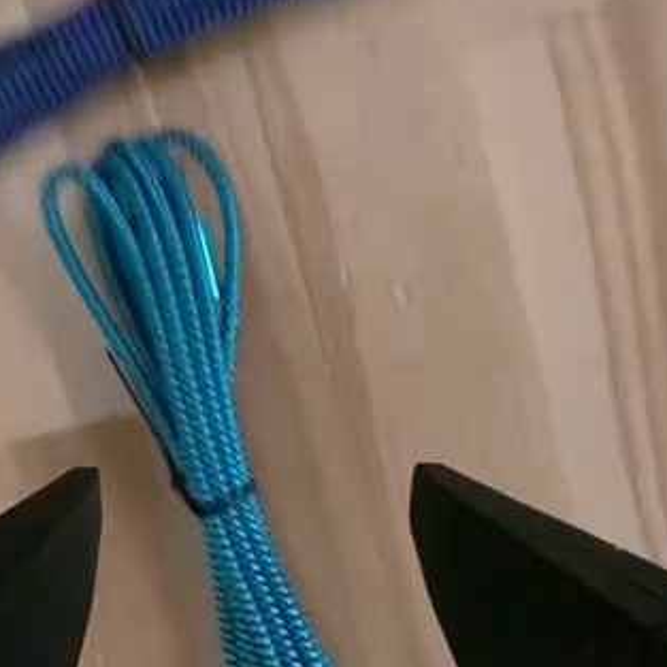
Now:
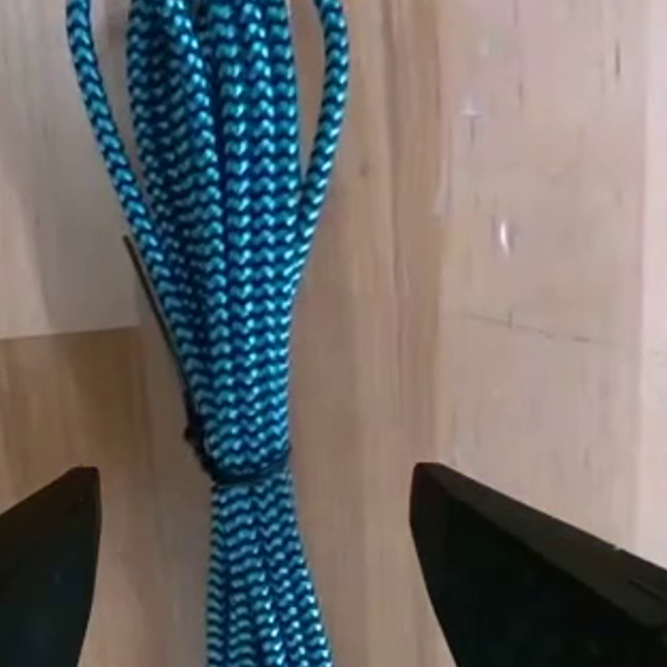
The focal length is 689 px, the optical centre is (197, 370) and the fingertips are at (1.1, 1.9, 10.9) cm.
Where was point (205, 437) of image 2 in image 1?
[185, 484]
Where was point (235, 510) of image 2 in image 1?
[215, 535]
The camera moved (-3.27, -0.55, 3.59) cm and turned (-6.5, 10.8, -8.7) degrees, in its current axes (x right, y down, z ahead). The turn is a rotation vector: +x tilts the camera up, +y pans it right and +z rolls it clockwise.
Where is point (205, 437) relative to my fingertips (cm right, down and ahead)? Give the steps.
In image 1: (185, 484)
Lens distortion: small
Without the rotation = (185, 484) rotated by (6.5, -10.8, 8.7) degrees = (43, 394)
Shift in x = 43 - 205 = -162 px
Pixels from centre = 43 - 197 = -154 px
Depth = (focal length × move right - pixels from centre × move ahead) / shift = (689 × (-3.27) - (-154) × 3.59) / (-162) = (-2253.03 - (-552.86)) / (-162) = -1700.17 / (-162) = 10.5 cm
Right of the camera = (x - centre x) × depth / focal length = (205 - 197) × 10.5 / 689 = 0.1 cm
Down from the camera = (y - centre y) × depth / focal length = (437 - 370) × 10.5 / 689 = 1.0 cm
From the fingertips = (right, down, depth) - fingertips = (0.1, 1.0, 10.5) - (1.1, 1.9, 10.9) = (-1.0, -0.9, -0.4) cm
Between the fingers? yes
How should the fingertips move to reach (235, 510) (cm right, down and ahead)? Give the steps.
In image 1: (215, 535)
Lens distortion: small
Without the rotation = (215, 535) rotated by (6.5, -10.8, 8.7) degrees = (66, 447)
Shift in x = 66 - 235 = -169 px
Pixels from centre = 66 - 197 = -131 px
Depth = (focal length × move right - pixels from centre × move ahead) / shift = (689 × (-3.27) - (-131) × 3.59) / (-169) = (-2253.03 - (-470.29)) / (-169) = -1782.74 / (-169) = 10.5 cm
Right of the camera = (x - centre x) × depth / focal length = (235 - 197) × 10.5 / 689 = 0.6 cm
Down from the camera = (y - centre y) × depth / focal length = (510 - 370) × 10.5 / 689 = 2.1 cm
From the fingertips = (right, down, depth) - fingertips = (0.6, 2.1, 10.5) - (1.1, 1.9, 10.9) = (-0.5, 0.2, -0.4) cm
Between the fingers? yes
